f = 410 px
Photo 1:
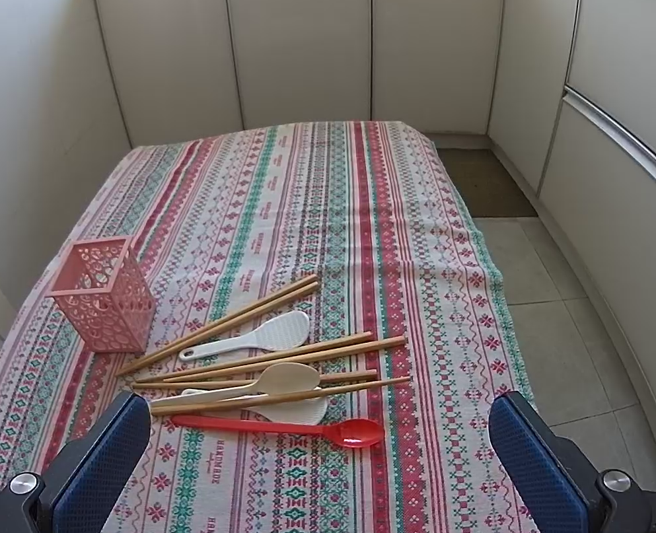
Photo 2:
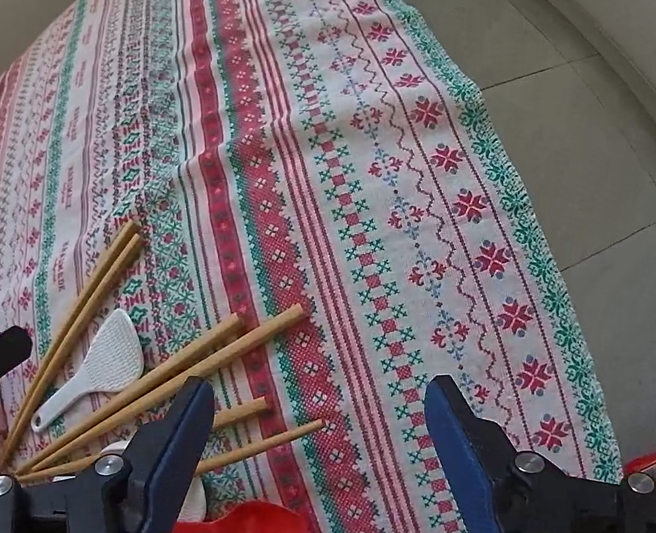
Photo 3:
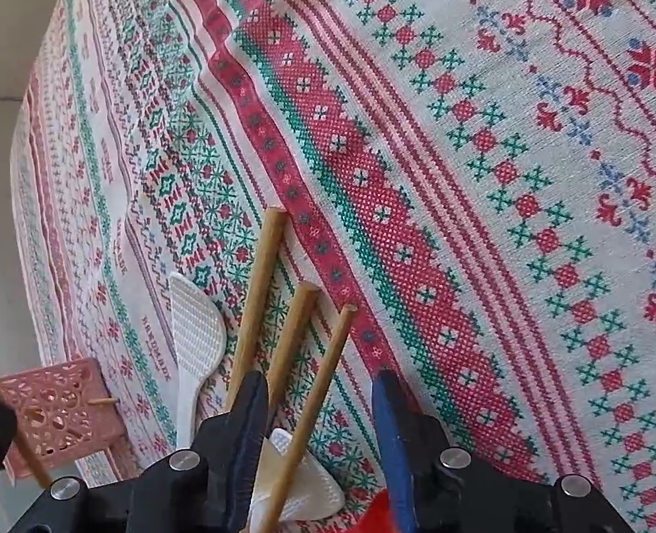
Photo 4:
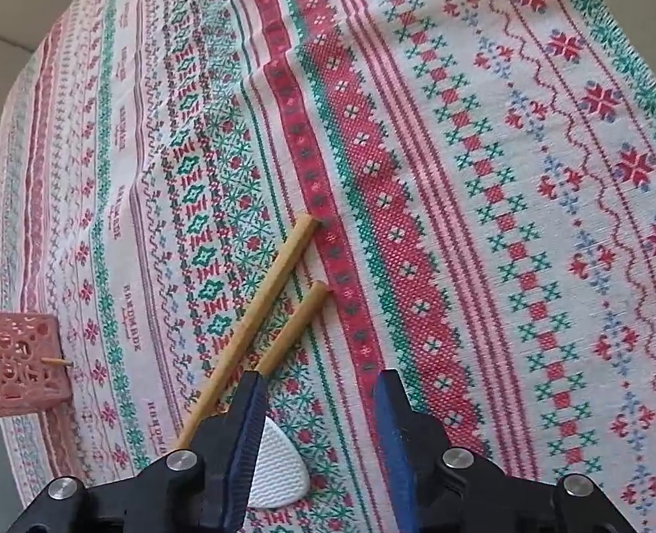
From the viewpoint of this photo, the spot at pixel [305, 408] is 16.6 centimetres away.
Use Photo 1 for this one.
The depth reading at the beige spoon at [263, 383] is 34.8 centimetres.
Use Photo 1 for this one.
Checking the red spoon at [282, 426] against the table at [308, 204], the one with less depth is the red spoon.
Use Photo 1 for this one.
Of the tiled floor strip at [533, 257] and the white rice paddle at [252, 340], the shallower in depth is the white rice paddle.
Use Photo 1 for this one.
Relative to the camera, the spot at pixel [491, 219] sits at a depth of 105.5 centimetres.
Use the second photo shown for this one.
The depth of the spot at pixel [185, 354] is 20.2 centimetres.
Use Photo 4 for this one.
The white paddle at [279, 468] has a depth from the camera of 16.6 centimetres.
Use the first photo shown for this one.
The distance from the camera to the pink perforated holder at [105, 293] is 31.9 centimetres.
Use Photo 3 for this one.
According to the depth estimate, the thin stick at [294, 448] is 15.1 centimetres from the camera.
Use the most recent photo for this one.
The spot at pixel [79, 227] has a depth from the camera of 26.9 centimetres.
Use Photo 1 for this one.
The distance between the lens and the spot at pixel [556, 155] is 86.7 centimetres.
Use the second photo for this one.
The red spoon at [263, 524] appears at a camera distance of 17.0 centimetres.
